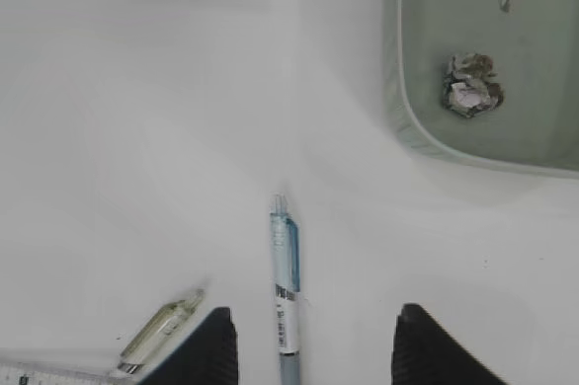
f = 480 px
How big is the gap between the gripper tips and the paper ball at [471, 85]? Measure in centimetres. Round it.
20

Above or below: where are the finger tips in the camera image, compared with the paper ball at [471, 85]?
below

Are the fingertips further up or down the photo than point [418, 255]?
down

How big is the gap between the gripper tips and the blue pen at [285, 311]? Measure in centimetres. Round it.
17

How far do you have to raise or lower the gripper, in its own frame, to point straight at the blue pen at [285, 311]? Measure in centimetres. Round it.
10 down

